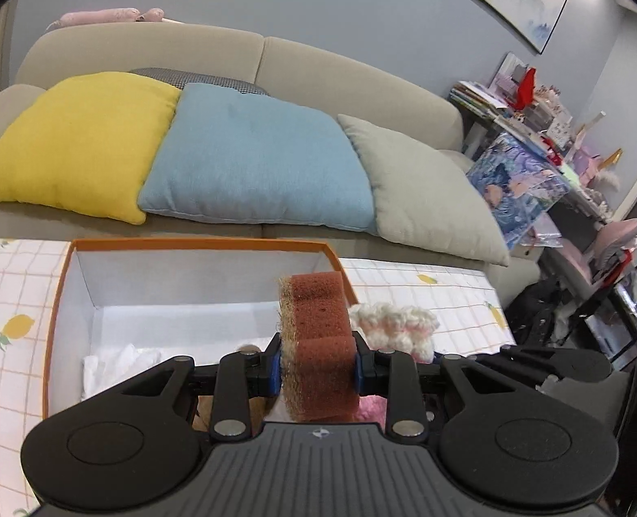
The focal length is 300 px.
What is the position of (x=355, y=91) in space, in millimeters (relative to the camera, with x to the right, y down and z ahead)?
(133, -613, 993)

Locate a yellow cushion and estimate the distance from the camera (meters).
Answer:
(83, 137), 0.349 meters

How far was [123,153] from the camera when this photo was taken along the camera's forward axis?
1.233 feet

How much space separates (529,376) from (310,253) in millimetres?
263

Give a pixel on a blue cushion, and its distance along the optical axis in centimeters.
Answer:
[258, 158], 46.7 centimeters

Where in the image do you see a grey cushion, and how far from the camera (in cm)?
[429, 190], 59.9 cm

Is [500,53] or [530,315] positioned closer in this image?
[530,315]

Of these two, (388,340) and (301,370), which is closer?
(301,370)

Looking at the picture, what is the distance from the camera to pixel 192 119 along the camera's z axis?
474 millimetres

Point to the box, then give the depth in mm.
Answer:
(197, 244), 288 mm

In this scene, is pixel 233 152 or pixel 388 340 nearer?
pixel 388 340

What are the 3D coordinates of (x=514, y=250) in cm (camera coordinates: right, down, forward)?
(60.4, -3.0, 79.9)

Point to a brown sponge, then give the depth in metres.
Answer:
[319, 342], 0.120 metres

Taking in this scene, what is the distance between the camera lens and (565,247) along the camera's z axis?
3.826 feet

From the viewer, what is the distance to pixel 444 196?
616mm

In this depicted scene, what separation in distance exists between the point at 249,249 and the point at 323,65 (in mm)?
911

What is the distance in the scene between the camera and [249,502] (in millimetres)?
38

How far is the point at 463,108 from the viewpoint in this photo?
3.965 feet

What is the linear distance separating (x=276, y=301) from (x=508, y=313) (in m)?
0.859

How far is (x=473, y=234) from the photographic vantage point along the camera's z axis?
0.605 metres

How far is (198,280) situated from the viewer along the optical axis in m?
0.322

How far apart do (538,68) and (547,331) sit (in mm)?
1456

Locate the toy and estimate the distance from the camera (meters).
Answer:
[394,325], 0.197 meters
